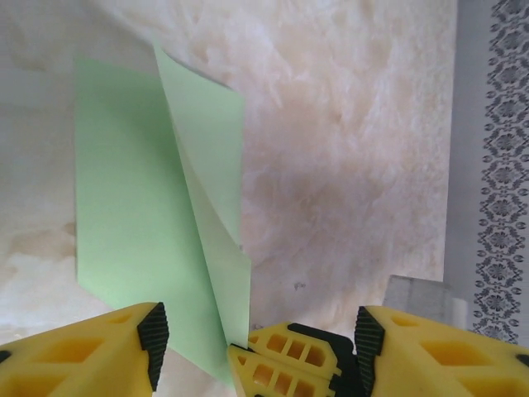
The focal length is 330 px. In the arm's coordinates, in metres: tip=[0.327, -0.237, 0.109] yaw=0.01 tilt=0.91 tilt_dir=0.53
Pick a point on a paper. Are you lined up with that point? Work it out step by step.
Paper: at (142, 250)
Spot straight below the gripper: (115, 263)
Error right in the image ≈ 0.014 m
Error up in the image ≈ 0.005 m
Image right, in the arm's axes = (cos(yaw), sin(yaw)) = (cos(0.01), sin(0.01)) = (1.000, 0.010)
Image up, in the arm's axes = (-sin(yaw), cos(yaw)) = (-0.010, 1.000)
Move = error right · image right + error up · image up = 0.014 · (1.000, 0.010) + 0.005 · (-0.010, 1.000) = (0.014, 0.005) m
Goal = tip + move = (0.327, -0.237) + (0.014, 0.005) = (0.341, -0.232) m
Distance to move = √(0.014² + 0.005²) = 0.015 m
Lined up (within 0.02 m)? 0.015 < 0.02, so yes
